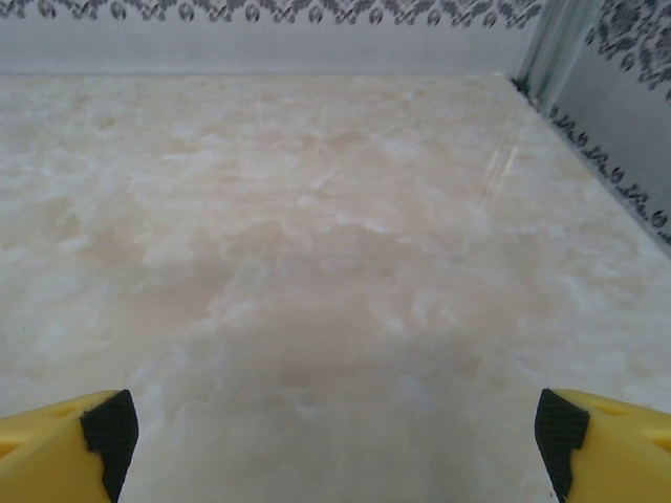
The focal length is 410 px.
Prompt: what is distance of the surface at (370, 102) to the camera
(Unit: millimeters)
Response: Somewhere near 374 millimeters.

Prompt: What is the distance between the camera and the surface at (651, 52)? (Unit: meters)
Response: It's 0.341 meters away.

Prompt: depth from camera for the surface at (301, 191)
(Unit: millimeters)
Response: That's 280 millimeters.

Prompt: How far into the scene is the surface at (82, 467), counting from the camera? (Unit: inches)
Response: Somewhere near 3.0 inches.

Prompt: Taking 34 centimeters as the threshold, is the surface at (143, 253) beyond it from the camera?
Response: No

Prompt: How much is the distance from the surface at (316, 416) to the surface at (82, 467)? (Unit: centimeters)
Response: They're about 11.3 centimeters apart.

